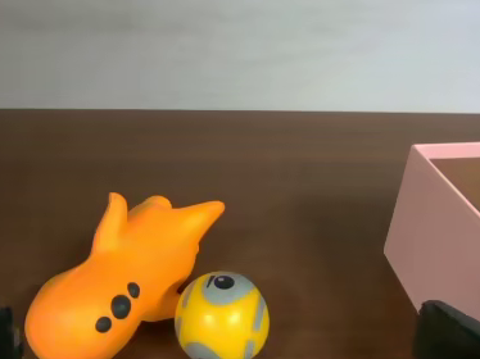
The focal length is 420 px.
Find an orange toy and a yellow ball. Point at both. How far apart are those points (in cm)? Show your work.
Orange toy: pixel (114, 292), depth ≈ 24.9 cm
Yellow ball: pixel (221, 318), depth ≈ 23.4 cm
Difference in the image plane ≈ 6.5 cm
Depth difference = 24.9 − 23.4 = 1.5 cm
Distance = √(difference in the image plane² + depth difference²) = √(6.5² + 1.5²) = 6.7 cm
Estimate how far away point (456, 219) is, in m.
0.255
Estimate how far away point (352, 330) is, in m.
0.287
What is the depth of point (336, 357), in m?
0.269
